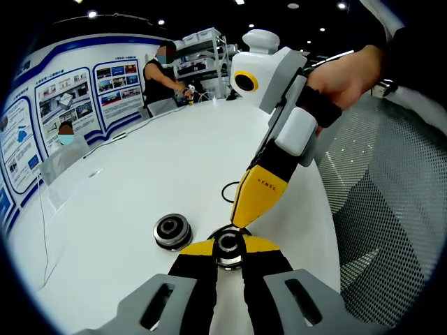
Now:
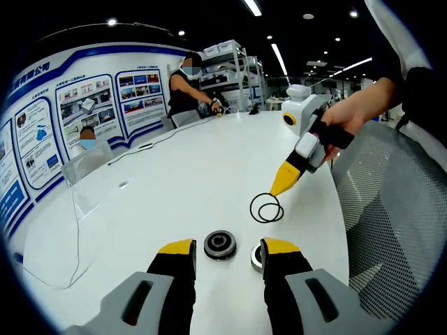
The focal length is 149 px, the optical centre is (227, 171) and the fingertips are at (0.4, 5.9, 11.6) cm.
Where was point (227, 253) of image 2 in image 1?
[178, 241]
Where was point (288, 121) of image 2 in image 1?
[245, 83]
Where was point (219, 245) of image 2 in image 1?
[169, 231]
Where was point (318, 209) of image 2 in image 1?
[300, 201]
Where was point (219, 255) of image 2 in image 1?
[170, 243]
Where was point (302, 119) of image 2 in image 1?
[271, 83]
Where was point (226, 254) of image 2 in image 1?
[178, 242]
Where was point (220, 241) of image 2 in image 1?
[170, 226]
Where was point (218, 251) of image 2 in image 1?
[167, 239]
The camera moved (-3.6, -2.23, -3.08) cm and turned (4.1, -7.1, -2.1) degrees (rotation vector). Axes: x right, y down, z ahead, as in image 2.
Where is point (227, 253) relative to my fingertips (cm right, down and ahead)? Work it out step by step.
Match in image 1: (178, 241)
Lens distortion: too large to triangulate
Depth ≈ 16.4 cm
Right of the camera ≈ 0.0 cm
Down from the camera ≈ 10.1 cm
From the fingertips = (right, down, depth) - fingertips = (0.0, 10.1, 16.4) - (0.4, 5.9, 11.6) = (-0.4, 4.2, 4.8) cm
Is that point where the fingertips would close? no
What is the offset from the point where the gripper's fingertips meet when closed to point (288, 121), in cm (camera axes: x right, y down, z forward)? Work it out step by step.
Match in image 1: (245, 83)
Lens distortion: too large to triangulate
Depth ≈ 24.0 cm
Right of the camera ≈ 11.0 cm
Down from the camera ≈ -9.1 cm
From the fingertips = (right, down, depth) - fingertips = (11.0, -9.1, 24.0) - (0.4, 5.9, 11.6) = (10.6, -15.0, 12.4) cm
Is that point where the fingertips would close? no
